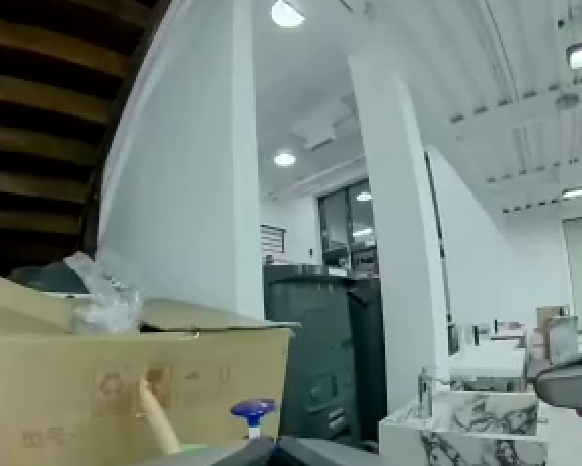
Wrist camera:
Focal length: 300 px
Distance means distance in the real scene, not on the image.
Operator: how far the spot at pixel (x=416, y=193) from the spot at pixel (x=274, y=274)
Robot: roughly 0.78 metres
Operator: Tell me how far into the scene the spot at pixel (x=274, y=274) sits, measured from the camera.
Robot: roughly 1.09 metres
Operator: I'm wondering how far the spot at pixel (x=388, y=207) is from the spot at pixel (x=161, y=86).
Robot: roughly 1.37 metres
